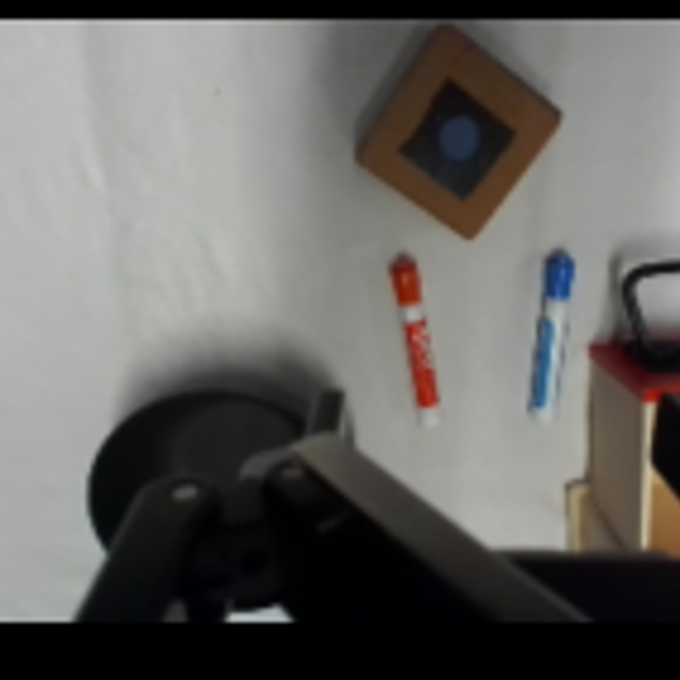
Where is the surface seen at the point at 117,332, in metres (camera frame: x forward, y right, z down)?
(0.426, -0.157, -0.005)

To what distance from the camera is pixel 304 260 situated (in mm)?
403

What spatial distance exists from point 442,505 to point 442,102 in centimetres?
31.3

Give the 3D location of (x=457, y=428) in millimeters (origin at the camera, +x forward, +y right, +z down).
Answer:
(450, 92, 70)

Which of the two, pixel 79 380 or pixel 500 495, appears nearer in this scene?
pixel 79 380

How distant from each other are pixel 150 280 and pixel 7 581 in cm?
30.2

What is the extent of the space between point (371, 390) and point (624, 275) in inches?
7.75

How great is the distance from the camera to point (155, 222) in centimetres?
39.5

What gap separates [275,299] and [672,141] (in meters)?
0.29

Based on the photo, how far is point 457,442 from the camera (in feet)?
1.49

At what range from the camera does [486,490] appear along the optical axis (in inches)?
18.54

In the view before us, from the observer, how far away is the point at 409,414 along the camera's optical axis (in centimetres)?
44.6

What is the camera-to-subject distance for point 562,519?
0.48 meters

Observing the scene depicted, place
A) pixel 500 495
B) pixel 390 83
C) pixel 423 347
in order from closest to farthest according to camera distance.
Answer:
pixel 390 83
pixel 423 347
pixel 500 495

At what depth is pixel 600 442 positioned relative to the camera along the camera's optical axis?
16.82 inches

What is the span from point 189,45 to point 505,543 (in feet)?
1.46

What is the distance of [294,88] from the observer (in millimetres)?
362

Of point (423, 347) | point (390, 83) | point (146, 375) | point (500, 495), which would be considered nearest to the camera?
point (390, 83)

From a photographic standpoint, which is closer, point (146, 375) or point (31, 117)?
point (31, 117)

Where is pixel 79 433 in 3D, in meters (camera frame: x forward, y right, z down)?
(0.458, -0.197, 0.071)

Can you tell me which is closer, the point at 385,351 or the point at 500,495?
the point at 385,351

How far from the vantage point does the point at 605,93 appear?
35.7cm

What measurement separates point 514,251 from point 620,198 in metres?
0.08
